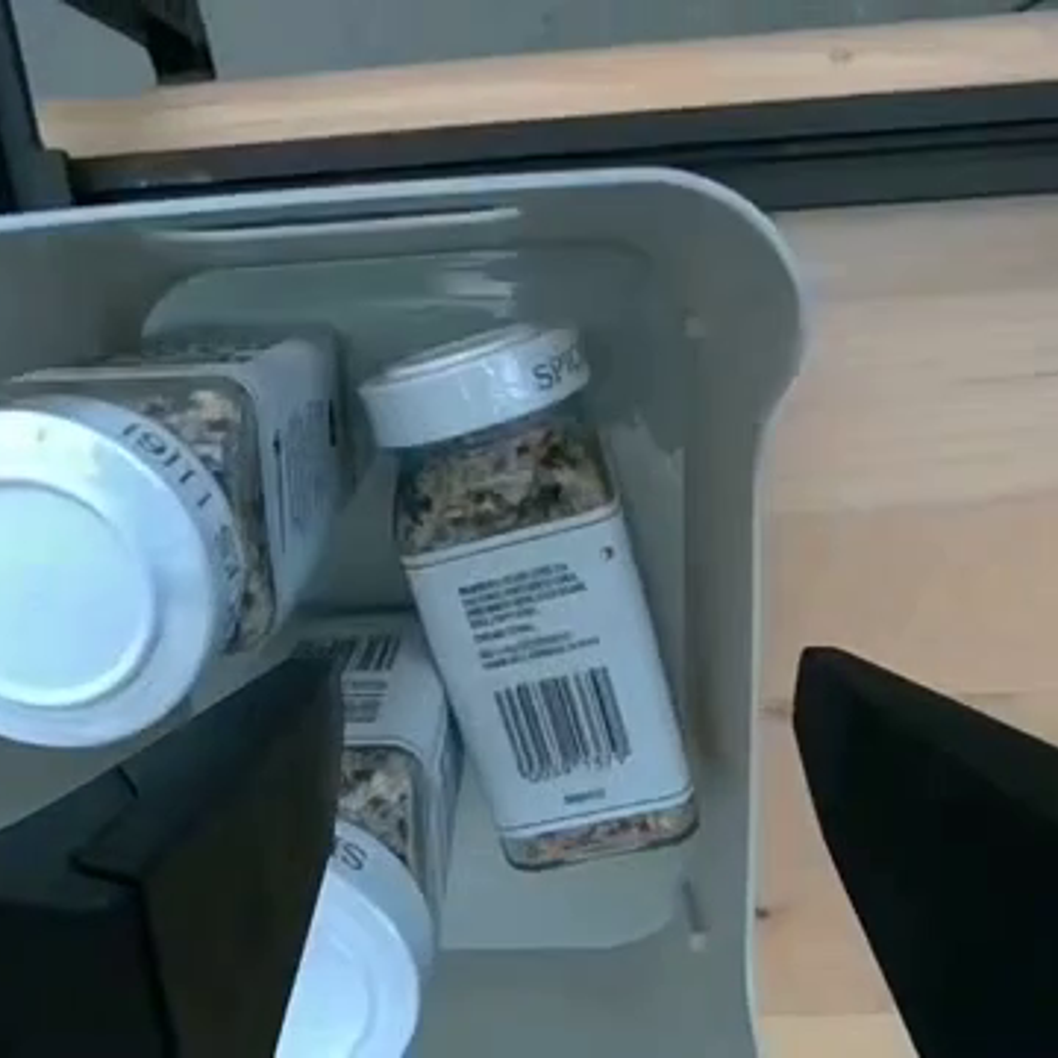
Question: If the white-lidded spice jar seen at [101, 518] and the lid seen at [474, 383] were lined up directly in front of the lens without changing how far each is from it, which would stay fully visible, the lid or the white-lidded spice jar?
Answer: The white-lidded spice jar

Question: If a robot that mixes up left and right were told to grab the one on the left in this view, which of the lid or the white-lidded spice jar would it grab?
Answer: The lid

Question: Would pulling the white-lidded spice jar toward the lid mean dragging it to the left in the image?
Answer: No

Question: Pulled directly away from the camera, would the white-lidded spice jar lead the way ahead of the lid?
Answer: No

